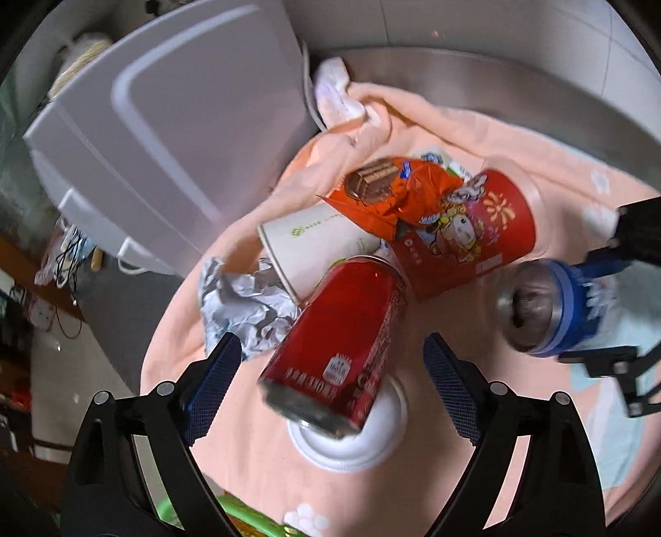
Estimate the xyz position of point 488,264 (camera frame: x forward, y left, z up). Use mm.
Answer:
(152, -107, 1)

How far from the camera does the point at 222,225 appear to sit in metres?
0.223

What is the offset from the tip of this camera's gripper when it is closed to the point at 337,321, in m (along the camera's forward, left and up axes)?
(0.000, -0.003, 0.006)

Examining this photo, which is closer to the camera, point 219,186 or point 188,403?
point 188,403

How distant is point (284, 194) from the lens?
9.04 inches

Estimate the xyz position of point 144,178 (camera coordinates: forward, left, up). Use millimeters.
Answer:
(139, 136, 64)

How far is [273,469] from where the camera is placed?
0.155 metres

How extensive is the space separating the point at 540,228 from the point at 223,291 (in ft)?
0.780

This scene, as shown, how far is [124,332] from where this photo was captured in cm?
26.8

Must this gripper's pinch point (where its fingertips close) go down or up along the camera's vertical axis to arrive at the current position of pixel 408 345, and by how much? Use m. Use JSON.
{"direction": "down", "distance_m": 0.026}

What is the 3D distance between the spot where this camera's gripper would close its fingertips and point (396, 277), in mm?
58

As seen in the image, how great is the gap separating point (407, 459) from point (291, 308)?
15.0 cm

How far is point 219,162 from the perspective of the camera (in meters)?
0.196

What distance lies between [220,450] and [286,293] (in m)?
0.161

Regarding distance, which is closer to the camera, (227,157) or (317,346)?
(317,346)

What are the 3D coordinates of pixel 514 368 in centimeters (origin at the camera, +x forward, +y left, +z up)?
(15.1, -14.2, -8.0)

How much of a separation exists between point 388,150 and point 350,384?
0.812 ft

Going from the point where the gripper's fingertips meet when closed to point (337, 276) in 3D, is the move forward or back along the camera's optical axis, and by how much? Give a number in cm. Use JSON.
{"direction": "forward", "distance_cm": 2.8}

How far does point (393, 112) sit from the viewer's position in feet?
0.939

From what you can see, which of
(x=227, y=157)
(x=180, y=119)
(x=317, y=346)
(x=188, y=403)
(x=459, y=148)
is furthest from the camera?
(x=459, y=148)

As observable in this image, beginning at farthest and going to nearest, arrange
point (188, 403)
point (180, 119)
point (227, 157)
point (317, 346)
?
point (227, 157)
point (180, 119)
point (317, 346)
point (188, 403)

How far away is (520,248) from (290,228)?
16.9 cm

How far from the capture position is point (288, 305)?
19.6 centimetres

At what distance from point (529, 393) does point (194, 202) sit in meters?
0.316

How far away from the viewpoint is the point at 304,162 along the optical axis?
285 mm

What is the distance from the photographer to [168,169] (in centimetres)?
15.5

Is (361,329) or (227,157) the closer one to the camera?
(361,329)
